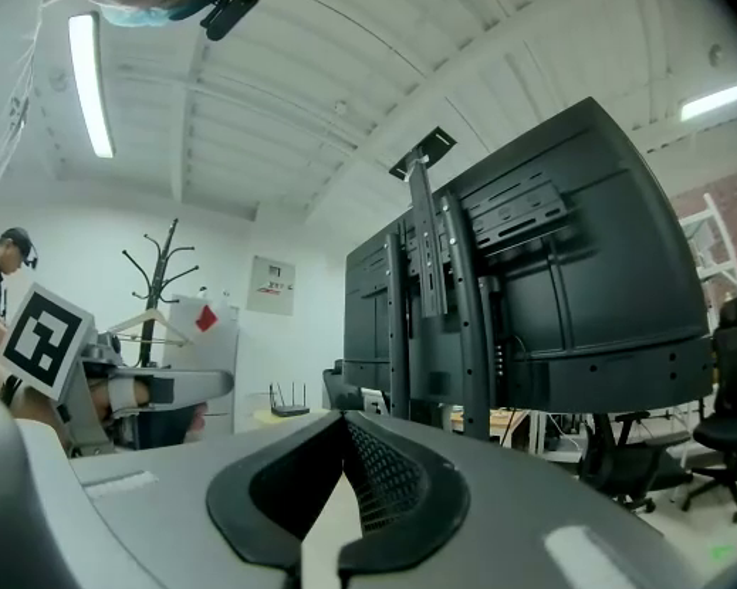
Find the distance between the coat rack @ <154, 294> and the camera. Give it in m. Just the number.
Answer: 0.69
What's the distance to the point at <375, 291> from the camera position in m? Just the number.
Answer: 0.75
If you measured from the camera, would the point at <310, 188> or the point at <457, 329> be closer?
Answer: point at <457, 329>
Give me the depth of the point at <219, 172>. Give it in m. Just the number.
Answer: 1.78
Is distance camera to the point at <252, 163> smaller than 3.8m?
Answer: Yes.
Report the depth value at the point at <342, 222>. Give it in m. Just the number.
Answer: 2.82
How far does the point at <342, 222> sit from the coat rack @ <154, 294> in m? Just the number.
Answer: 2.42
